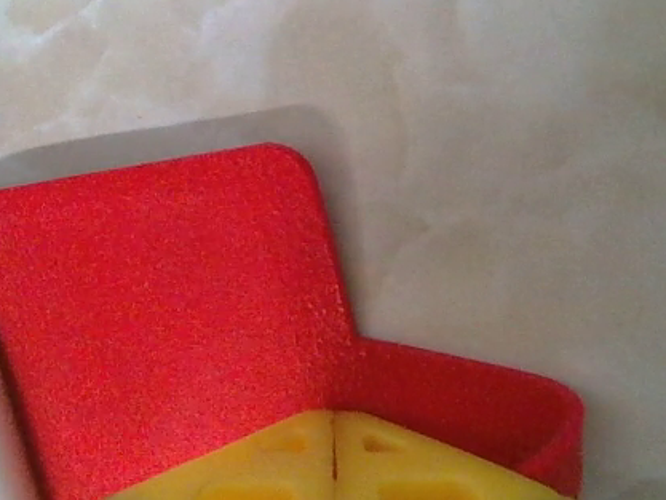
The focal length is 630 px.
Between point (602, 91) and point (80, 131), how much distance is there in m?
0.080

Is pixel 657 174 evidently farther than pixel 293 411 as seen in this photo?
No

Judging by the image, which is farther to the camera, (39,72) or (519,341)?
(39,72)

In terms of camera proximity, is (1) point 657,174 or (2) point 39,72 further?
(2) point 39,72

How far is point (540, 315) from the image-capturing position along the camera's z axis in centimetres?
7.8

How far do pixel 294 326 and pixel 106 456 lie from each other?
0.171 ft

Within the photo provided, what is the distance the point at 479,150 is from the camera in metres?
0.075

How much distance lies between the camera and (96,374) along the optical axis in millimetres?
112

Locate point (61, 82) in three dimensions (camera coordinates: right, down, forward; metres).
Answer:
(-0.045, -0.028, 0.103)

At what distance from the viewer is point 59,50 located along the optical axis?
3.97 inches

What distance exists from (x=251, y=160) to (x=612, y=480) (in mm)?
62

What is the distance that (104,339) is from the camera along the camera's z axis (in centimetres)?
10.8

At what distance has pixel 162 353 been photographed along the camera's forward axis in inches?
4.06

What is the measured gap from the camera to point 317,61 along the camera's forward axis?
8.1 centimetres

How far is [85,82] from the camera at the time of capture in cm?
10.0

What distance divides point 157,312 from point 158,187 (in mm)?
21

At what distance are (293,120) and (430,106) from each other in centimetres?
2.0

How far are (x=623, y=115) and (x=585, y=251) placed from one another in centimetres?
1.6

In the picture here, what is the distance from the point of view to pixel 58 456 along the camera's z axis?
0.407ft

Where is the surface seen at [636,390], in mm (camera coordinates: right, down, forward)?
(36, 17, 76)

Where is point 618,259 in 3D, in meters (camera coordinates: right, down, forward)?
(0.033, 0.001, 0.072)
